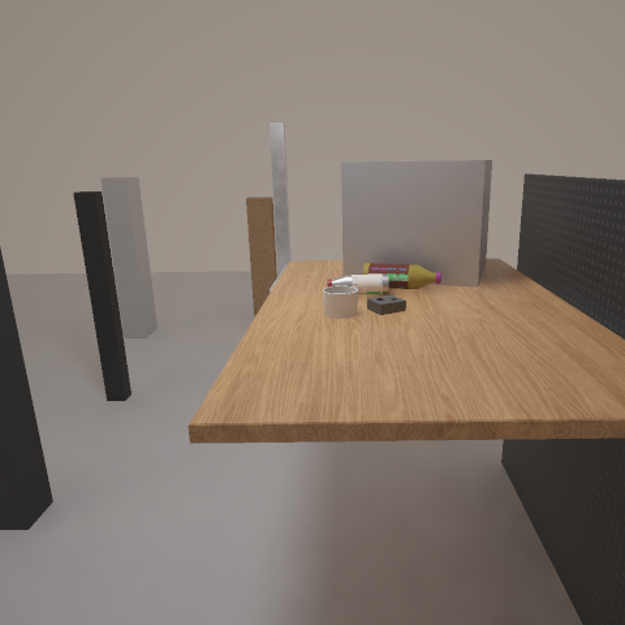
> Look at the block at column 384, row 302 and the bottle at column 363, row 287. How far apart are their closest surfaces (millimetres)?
87 millimetres
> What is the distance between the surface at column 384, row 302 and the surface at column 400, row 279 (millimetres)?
213 millimetres
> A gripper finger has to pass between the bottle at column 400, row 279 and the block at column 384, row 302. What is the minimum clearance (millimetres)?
139 millimetres
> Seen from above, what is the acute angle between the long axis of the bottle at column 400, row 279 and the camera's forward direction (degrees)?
71°
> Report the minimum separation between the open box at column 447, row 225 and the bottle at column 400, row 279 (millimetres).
30 millimetres
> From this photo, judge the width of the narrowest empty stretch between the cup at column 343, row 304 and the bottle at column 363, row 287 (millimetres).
117 millimetres
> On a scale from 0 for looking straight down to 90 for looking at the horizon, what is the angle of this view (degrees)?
74°
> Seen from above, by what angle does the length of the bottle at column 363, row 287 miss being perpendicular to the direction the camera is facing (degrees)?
3°
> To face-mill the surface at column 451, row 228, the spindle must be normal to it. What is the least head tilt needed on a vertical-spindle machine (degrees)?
90°
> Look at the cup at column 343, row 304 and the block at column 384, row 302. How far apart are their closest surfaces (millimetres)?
33 millimetres
